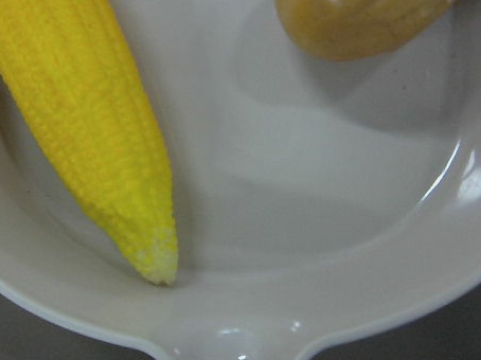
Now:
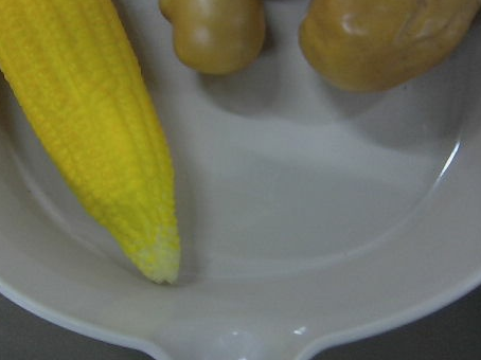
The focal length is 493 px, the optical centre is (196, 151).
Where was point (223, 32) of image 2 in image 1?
moved
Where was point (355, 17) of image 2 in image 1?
moved
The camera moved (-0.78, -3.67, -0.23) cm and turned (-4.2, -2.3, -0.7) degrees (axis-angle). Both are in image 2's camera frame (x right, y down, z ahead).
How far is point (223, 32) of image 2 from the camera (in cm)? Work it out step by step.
In image 1: it moved, so can't triangulate
Estimated depth ≈ 18.2 cm
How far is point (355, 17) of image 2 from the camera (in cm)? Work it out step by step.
In image 1: it moved, so can't triangulate
Estimated depth ≈ 15.7 cm
